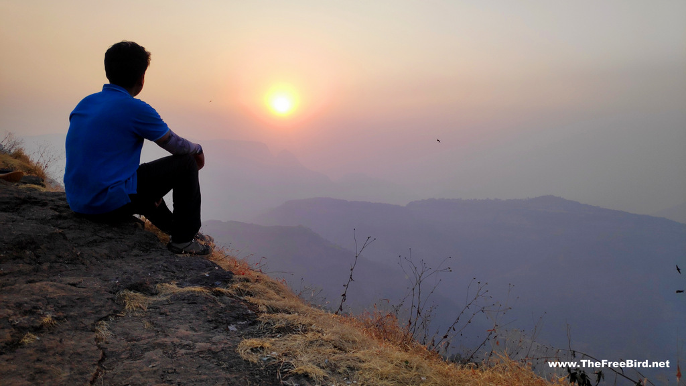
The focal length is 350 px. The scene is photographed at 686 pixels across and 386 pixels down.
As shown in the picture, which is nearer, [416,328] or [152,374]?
[152,374]

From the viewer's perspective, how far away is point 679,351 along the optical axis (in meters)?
2.64

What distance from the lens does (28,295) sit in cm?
212

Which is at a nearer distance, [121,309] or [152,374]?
[152,374]

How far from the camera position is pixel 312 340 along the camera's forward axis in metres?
2.34

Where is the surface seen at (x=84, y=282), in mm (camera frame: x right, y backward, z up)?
(-1855, -2502, -642)

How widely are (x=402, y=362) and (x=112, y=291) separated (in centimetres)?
209

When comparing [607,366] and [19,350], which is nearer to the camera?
[19,350]

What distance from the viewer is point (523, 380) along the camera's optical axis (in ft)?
7.74

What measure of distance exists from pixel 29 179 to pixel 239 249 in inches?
126

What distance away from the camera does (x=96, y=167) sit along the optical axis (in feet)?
9.26

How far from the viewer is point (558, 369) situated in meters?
2.78

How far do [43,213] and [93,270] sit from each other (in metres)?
1.12

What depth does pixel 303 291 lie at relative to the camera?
4.36m

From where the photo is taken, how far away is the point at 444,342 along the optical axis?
11.1 feet

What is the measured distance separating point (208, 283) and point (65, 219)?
1533 mm

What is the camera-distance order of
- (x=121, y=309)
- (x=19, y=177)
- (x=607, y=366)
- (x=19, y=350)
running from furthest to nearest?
1. (x=19, y=177)
2. (x=607, y=366)
3. (x=121, y=309)
4. (x=19, y=350)

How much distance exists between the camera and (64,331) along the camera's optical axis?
1.91 meters

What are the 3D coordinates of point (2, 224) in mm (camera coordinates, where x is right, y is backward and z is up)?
(-2826, -2891, -264)

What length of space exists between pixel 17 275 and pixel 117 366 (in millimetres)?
1354

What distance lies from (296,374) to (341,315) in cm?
222

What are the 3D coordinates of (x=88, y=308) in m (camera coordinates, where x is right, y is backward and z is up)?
(-1.59, -2.18, -0.72)

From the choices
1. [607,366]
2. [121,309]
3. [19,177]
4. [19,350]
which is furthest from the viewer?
[19,177]
